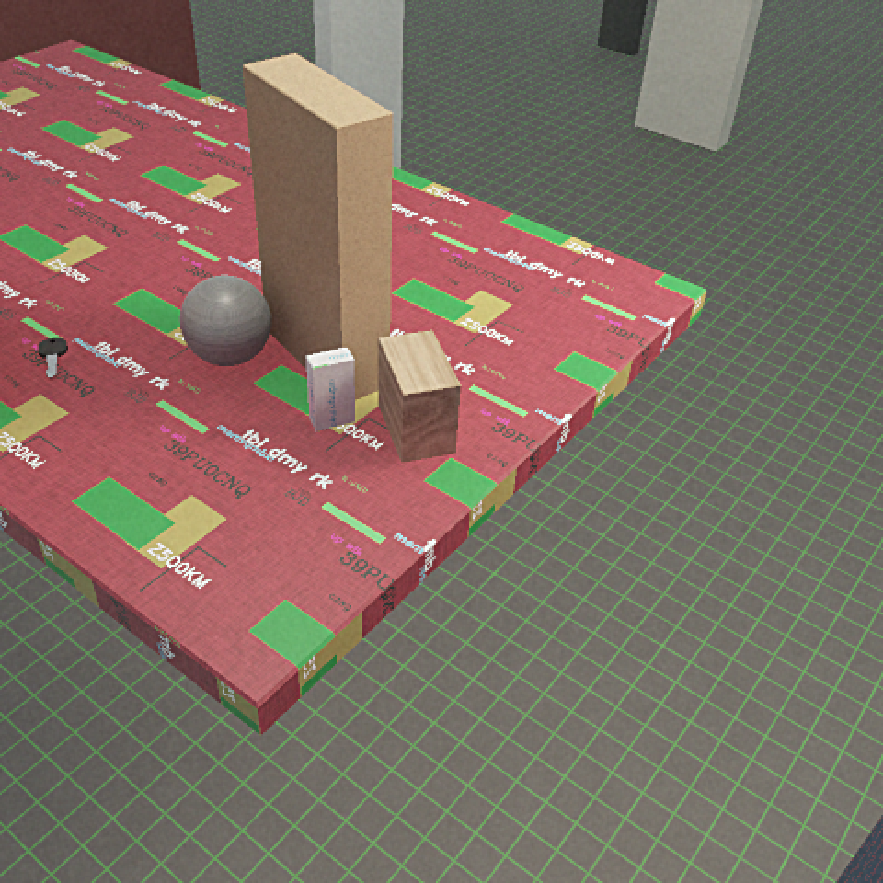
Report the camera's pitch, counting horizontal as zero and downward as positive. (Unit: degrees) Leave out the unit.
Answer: 41
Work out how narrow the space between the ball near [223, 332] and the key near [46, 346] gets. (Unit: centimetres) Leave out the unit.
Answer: 9
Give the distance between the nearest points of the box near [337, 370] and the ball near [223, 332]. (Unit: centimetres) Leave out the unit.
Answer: 6
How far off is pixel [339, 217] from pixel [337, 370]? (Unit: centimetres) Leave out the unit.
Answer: 10
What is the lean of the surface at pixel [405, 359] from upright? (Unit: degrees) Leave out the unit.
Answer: 90
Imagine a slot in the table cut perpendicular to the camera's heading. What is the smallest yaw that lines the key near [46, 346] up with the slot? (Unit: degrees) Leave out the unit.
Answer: 76
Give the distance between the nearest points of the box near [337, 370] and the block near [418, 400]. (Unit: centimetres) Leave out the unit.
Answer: 2
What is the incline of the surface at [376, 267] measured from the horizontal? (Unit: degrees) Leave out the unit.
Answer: 90
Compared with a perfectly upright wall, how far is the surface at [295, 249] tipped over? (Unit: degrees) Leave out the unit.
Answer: 0
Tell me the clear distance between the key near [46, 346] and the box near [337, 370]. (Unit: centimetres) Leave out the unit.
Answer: 19
